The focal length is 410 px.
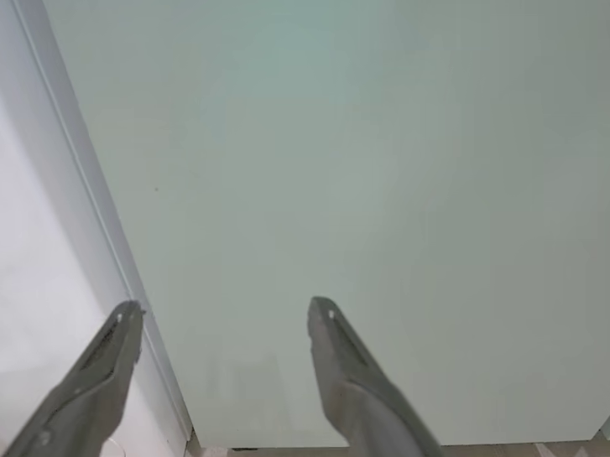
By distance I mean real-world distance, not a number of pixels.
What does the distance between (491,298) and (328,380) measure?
0.281 m

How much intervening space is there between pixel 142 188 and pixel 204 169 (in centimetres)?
4.2

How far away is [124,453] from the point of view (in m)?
0.438

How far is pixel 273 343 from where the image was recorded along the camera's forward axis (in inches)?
13.44

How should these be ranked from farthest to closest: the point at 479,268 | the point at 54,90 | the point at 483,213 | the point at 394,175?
the point at 479,268
the point at 483,213
the point at 394,175
the point at 54,90

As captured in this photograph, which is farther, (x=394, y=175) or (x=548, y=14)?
(x=394, y=175)

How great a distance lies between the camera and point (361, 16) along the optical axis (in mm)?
206

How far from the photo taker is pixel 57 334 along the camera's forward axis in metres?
0.309

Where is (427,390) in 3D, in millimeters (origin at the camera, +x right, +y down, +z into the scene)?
(111, 150, 397)

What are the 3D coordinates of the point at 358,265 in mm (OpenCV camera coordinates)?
(37, 27, 299)

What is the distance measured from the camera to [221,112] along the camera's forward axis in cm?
22.3

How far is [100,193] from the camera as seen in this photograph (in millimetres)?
256

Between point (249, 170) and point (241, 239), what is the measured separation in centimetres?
5.2

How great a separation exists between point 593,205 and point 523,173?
0.188 ft

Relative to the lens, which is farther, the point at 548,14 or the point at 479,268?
the point at 479,268

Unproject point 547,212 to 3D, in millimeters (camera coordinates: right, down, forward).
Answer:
(150, -9, 289)

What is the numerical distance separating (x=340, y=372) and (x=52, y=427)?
0.052m

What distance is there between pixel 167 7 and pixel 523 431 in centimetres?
50.5

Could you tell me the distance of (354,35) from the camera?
0.692 ft

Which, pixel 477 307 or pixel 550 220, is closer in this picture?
pixel 550 220

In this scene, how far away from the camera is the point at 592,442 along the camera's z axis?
0.567 m

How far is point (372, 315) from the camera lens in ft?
1.087

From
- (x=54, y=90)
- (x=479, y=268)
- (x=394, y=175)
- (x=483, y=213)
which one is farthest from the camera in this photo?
(x=479, y=268)
